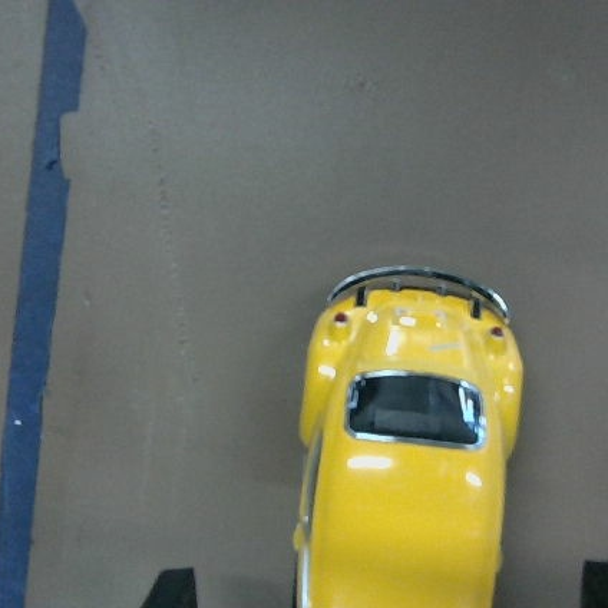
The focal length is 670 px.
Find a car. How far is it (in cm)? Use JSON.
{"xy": [410, 407], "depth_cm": 12.7}
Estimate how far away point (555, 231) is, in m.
0.16
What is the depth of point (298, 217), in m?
0.16
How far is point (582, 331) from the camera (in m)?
0.16
